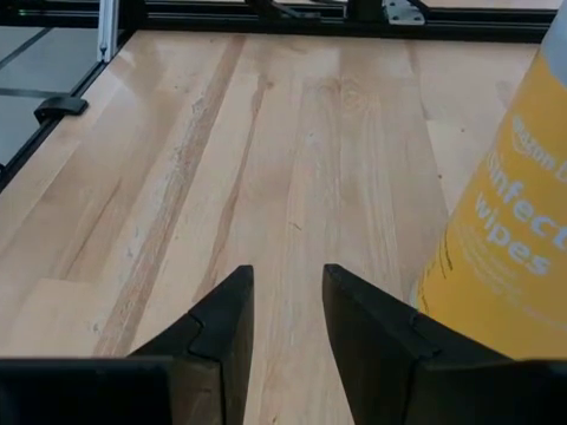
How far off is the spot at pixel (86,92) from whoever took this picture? 18.5in
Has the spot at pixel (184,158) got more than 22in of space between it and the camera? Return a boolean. false
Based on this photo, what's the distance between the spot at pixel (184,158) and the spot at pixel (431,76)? 13.2in
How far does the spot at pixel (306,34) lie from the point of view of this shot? 23.1in
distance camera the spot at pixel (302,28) 22.9in
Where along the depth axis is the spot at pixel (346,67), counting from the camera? 20.5in
